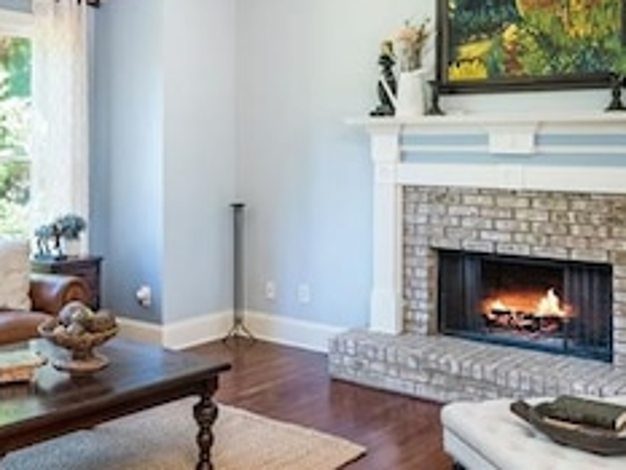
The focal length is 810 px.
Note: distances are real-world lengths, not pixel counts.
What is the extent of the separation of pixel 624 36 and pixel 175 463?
315cm

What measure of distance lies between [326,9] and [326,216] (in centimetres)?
140

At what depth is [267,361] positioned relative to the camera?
5.35 m

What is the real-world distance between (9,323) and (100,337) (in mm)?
1119

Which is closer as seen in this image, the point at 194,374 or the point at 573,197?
the point at 194,374

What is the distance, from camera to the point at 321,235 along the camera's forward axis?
5631mm

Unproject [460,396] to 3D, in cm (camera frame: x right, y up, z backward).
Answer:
(76, -84, -458)

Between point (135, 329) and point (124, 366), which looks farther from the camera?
point (135, 329)

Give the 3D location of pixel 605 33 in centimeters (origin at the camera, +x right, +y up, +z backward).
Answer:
(155, 110, -452)

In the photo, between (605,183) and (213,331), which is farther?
(213,331)

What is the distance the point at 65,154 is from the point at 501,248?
2.94m

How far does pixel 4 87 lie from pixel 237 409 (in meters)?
2.77

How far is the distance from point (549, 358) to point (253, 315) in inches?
82.9

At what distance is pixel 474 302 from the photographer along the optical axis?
17.1 ft

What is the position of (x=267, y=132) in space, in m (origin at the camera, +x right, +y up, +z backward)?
(-0.34, 0.74, -5.82)

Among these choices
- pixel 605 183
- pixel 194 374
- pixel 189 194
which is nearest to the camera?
pixel 194 374

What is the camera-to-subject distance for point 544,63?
4.69 m

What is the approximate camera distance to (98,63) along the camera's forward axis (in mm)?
5784

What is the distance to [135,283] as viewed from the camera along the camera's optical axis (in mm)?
5743

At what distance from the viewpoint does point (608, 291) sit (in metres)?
4.76

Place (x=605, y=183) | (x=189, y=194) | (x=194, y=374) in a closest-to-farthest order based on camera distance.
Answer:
(x=194, y=374) → (x=605, y=183) → (x=189, y=194)

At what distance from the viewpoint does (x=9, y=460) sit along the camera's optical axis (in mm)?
3478

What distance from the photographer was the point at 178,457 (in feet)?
11.9
